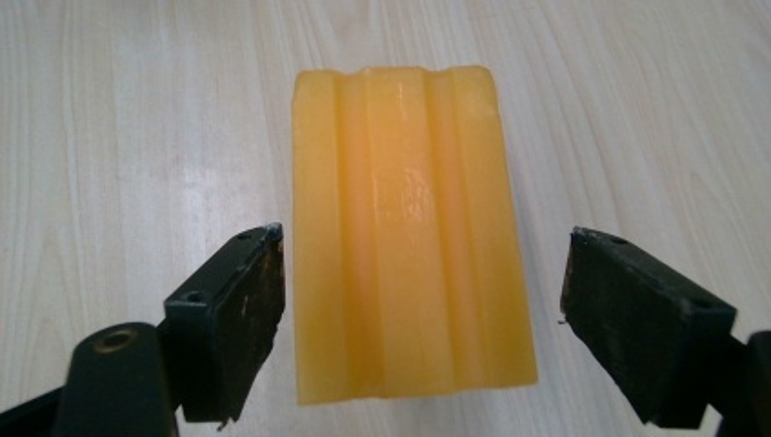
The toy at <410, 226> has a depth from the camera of 12 centimetres.
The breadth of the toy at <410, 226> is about 7 centimetres.
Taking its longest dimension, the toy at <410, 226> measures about 11 centimetres.
